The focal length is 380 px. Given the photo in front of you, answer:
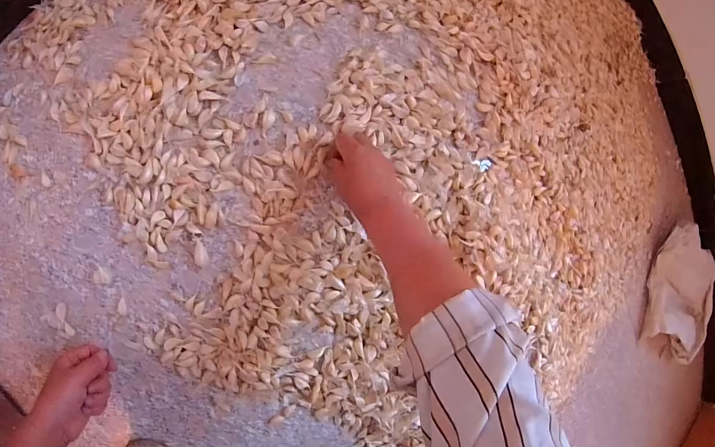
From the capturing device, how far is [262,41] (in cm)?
42.8

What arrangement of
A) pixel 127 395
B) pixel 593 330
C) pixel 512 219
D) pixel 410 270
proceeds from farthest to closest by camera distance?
pixel 593 330, pixel 512 219, pixel 127 395, pixel 410 270

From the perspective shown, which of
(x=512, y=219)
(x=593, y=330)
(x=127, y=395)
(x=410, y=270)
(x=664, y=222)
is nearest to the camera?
(x=410, y=270)

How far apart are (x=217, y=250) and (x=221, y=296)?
55 mm

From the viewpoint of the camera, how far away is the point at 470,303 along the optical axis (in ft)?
0.92

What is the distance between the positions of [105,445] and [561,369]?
75.7 centimetres

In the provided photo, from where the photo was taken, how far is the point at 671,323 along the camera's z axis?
29.60 inches

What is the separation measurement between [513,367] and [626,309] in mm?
780

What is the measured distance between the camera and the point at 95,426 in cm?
35.4

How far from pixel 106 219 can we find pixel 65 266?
0.270 feet

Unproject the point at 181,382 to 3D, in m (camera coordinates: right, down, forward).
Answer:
(-0.219, 0.198, 0.403)

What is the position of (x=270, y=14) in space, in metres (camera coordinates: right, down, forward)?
(-0.106, -0.271, 0.421)

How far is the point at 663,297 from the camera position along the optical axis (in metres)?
0.76

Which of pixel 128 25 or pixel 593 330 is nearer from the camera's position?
pixel 128 25

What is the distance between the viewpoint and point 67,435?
0.783ft

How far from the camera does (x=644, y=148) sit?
2.442 ft

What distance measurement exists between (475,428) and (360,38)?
47.4cm

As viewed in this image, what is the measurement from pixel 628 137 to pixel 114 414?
1132 mm

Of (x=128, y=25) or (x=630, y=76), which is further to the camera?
(x=630, y=76)

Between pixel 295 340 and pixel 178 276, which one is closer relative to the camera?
pixel 178 276

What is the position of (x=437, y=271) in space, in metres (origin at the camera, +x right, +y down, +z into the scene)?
(0.071, 0.041, 0.323)

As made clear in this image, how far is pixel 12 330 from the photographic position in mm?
314

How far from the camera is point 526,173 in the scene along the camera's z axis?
22.67 inches
